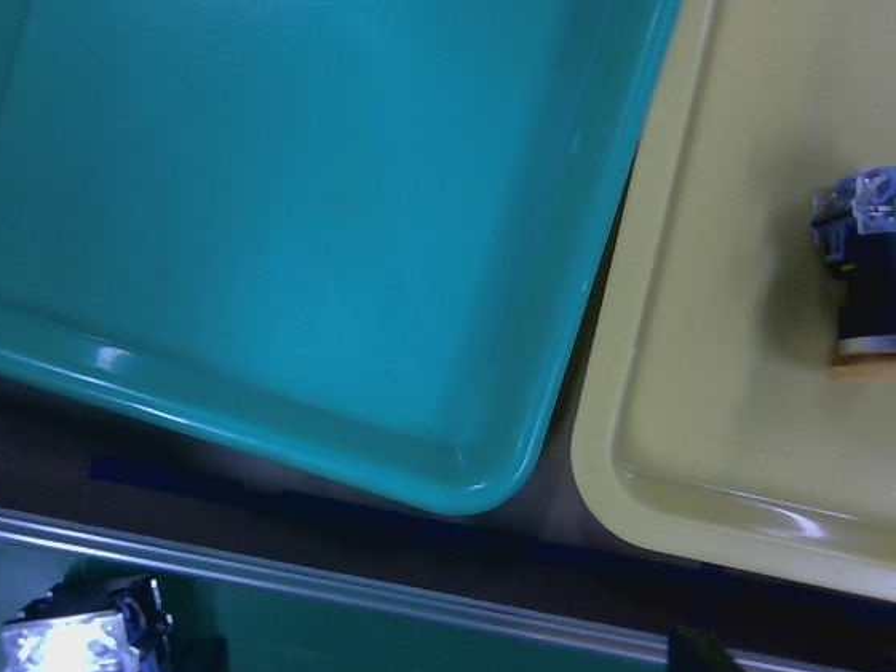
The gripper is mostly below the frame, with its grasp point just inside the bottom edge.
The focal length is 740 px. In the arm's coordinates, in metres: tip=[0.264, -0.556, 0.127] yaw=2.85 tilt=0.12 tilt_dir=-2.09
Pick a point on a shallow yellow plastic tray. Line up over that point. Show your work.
Shallow yellow plastic tray: at (724, 450)
Where the gripper would land: (411, 533)
Gap right in the image ~ 0.123 m
Gap up in the image ~ 0.030 m
Image right, in the arm's axes = (cos(yaw), sin(yaw)) = (cos(2.85), sin(2.85)) = (-0.958, 0.287)
Image up, in the arm's axes = (-sin(yaw), cos(yaw)) = (-0.287, -0.958)
Move = gap right * image right + gap up * image up = 0.123 * (-0.958, 0.287) + 0.030 * (-0.287, -0.958) = (-0.126, 0.007) m
Target = tip + move = (0.264, -0.556) + (-0.126, 0.007) = (0.138, -0.549) m
Length of the move = sqrt((-0.126)**2 + 0.007**2) = 0.126 m
Lined up before moving (within 0.02 m)? 0.126 >= 0.02, so no
